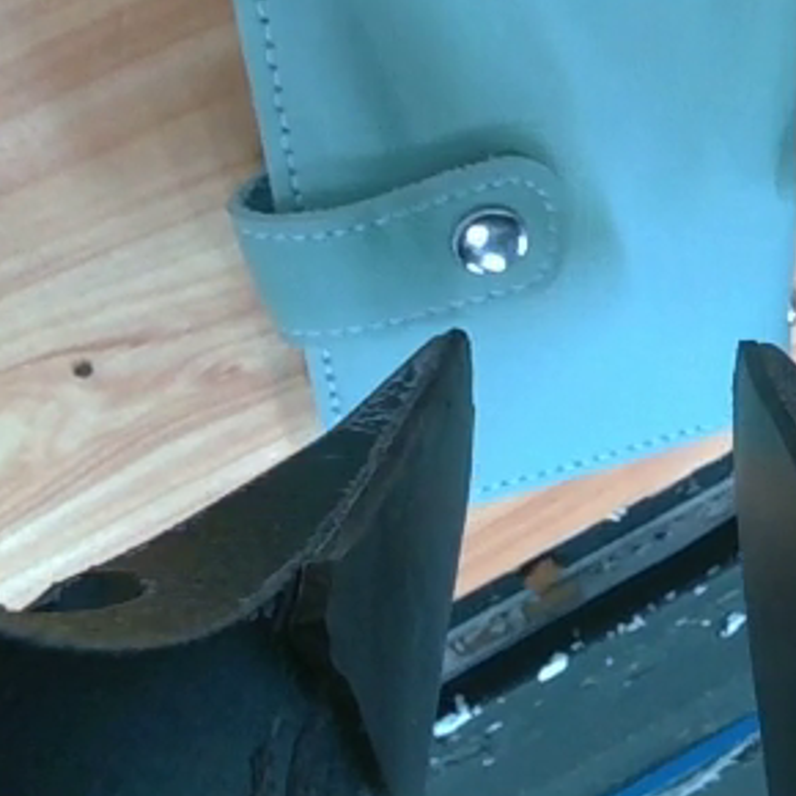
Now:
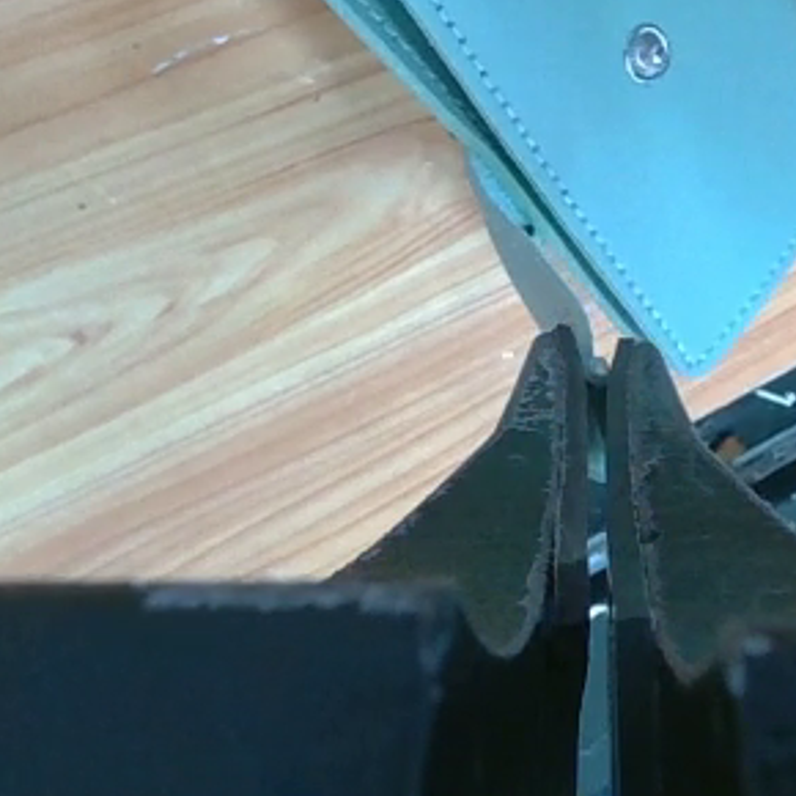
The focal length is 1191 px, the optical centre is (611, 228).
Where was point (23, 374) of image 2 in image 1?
out of view
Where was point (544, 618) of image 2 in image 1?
on the gripper
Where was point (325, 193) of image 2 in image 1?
out of view
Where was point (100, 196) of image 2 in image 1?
out of view
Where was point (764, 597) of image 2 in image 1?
on the gripper
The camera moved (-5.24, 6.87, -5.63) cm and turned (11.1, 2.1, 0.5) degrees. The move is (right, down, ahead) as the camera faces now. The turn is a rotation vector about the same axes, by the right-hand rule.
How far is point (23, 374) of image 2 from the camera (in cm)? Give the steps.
Same point in image 1: out of view, so can't triangulate
Depth ≈ 19.7 cm
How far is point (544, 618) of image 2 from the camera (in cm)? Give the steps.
Same point in image 1: it moves with the camera, so can't triangulate
Depth ≈ 6.9 cm
